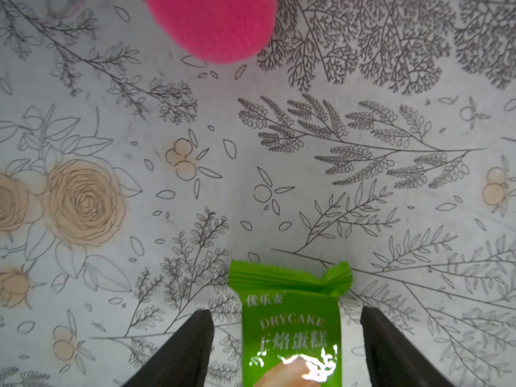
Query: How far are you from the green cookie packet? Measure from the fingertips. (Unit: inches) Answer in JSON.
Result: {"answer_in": 0.3}
